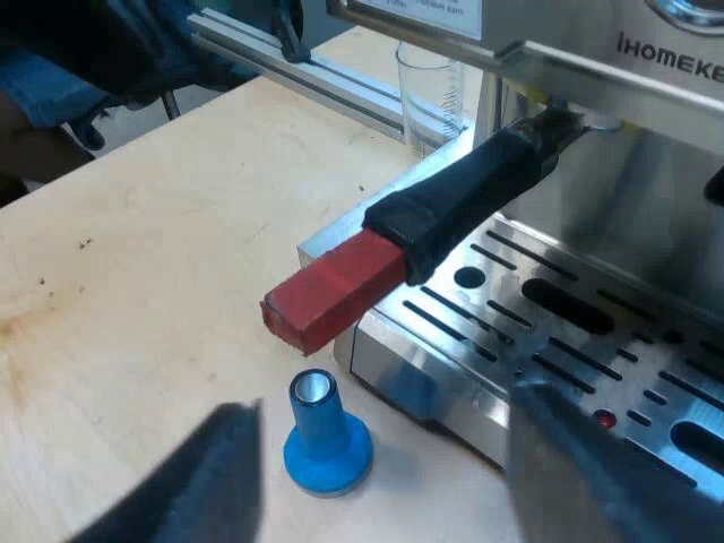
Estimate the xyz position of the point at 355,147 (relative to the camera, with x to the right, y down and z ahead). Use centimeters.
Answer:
(-1.5, -12.3, 62.4)

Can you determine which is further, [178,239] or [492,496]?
[178,239]

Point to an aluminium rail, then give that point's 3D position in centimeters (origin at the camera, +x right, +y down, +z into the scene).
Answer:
(306, 75), at (-6.5, -20.4, 67.8)

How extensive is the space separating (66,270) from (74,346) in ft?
0.273

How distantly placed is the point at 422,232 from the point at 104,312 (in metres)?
0.341

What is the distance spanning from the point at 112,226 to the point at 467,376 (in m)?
0.348

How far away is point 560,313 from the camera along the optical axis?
395mm

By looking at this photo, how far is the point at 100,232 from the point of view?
56.8 cm

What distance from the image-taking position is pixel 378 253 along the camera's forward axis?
0.770 ft

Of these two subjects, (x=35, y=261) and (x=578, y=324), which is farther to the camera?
(x=35, y=261)

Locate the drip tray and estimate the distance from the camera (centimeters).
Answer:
(566,329), 38.1 centimeters

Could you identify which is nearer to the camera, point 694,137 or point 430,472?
point 694,137

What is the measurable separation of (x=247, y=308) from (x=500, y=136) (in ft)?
0.896

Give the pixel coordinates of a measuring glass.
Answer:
(430, 96)

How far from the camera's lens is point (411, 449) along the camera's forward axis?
1.318 ft

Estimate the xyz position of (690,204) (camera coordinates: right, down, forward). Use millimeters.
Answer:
(160, -40, 350)

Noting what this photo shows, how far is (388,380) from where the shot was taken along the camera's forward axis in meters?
0.401

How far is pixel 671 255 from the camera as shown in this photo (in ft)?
1.235

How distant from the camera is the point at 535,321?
0.387 m

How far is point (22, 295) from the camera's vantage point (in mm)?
521

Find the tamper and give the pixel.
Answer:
(326, 436)
